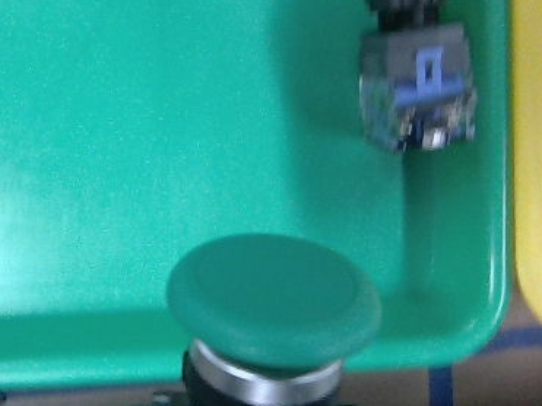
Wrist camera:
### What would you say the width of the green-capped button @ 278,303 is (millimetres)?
roughly 41 millimetres

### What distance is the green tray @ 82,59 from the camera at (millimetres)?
Approximately 262 millimetres.

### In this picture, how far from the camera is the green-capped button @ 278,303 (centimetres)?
12.8 centimetres, roughly.

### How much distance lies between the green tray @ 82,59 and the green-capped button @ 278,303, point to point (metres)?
~0.164 metres

